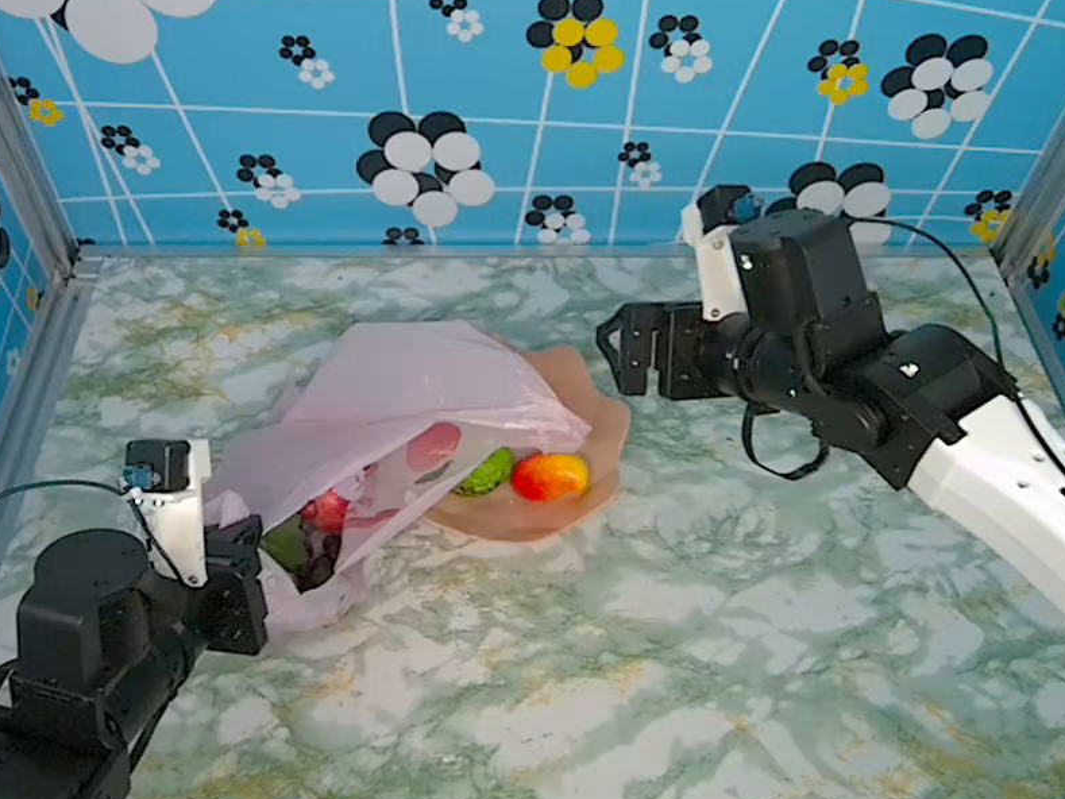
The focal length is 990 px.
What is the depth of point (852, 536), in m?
0.981
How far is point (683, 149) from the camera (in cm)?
116.9
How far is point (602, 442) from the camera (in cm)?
102.6
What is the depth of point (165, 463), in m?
0.597
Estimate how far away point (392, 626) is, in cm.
92.9
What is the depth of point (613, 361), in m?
0.732
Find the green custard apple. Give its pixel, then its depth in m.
(494, 469), 0.964 m
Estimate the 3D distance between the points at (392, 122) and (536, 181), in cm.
19.0
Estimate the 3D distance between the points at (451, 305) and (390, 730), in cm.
49.1
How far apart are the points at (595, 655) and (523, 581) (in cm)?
9.9
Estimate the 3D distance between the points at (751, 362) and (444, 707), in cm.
44.5
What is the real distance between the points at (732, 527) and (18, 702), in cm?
68.4
